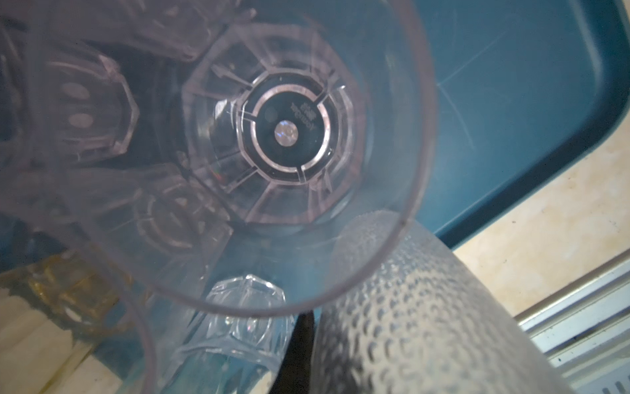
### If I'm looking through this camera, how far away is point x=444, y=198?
145 mm.

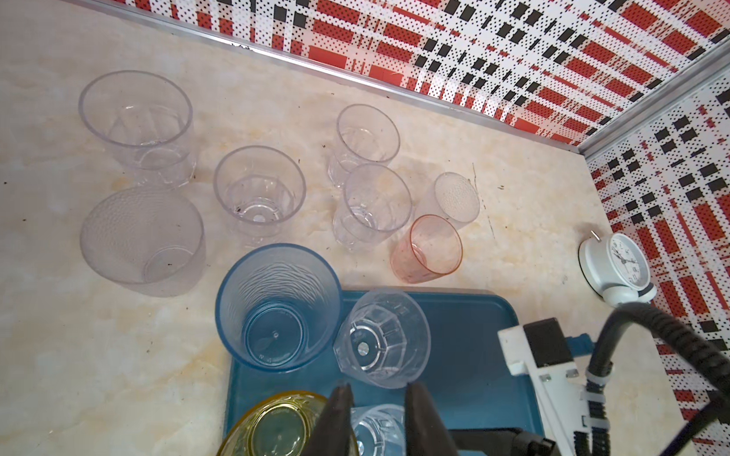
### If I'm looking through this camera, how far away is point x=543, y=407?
203 mm.

